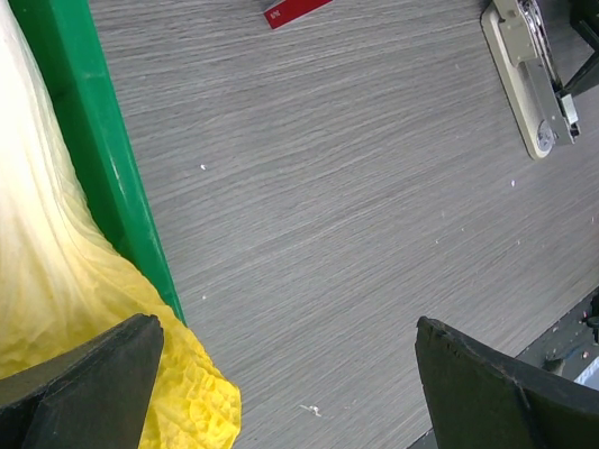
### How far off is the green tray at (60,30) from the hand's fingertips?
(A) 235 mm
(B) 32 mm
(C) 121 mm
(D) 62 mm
(C) 121 mm

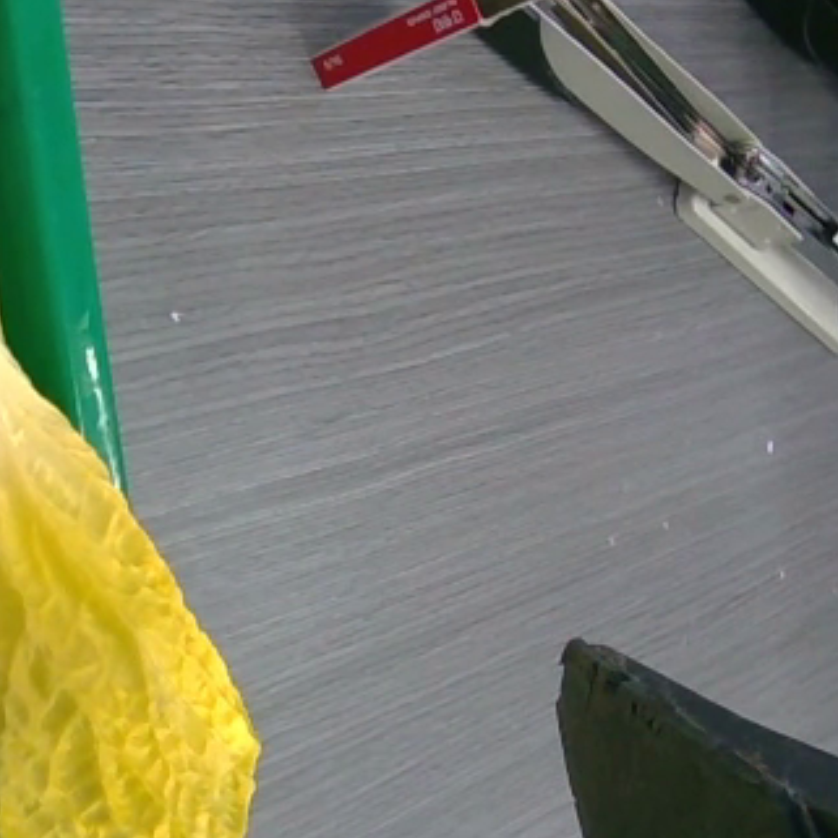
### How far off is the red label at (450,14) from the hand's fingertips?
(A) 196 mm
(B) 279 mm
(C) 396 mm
(A) 196 mm

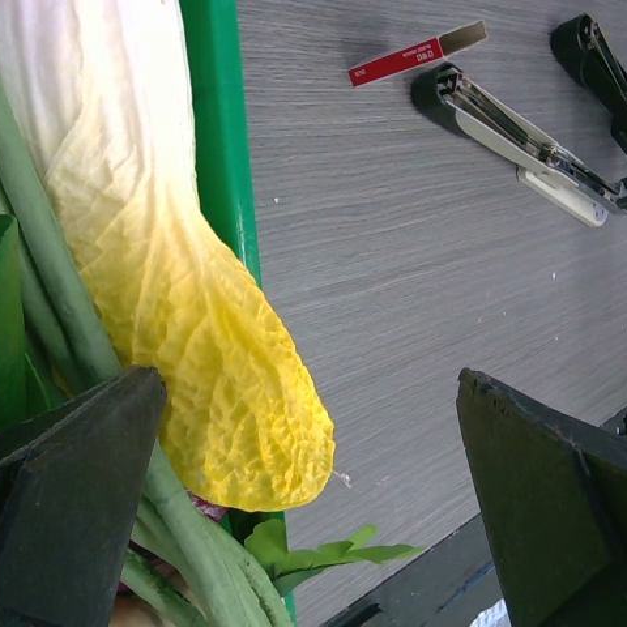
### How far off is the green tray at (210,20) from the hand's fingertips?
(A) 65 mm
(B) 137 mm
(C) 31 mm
(B) 137 mm

